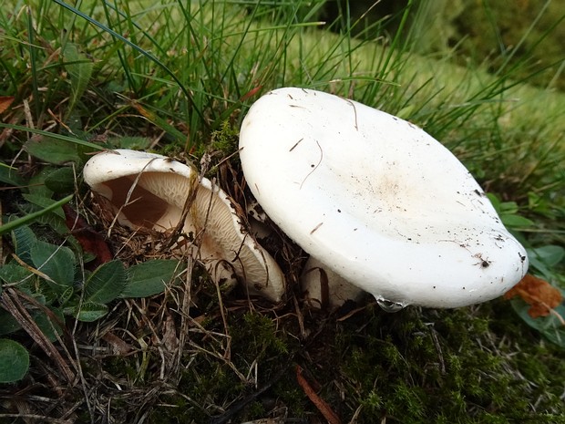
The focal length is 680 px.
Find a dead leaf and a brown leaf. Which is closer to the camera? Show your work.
Dead leaf: pixel (536, 295), depth ~ 29.8 cm
Brown leaf: pixel (87, 236), depth ~ 24.1 cm
Comparison: 24.1 < 29.8
Closer: brown leaf
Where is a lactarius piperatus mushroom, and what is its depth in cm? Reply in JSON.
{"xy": [376, 200], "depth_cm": 23.6}
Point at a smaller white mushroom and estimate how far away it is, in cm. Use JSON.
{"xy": [202, 223], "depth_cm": 24.2}
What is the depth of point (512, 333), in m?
0.30
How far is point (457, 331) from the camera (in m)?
0.27
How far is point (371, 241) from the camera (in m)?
0.20
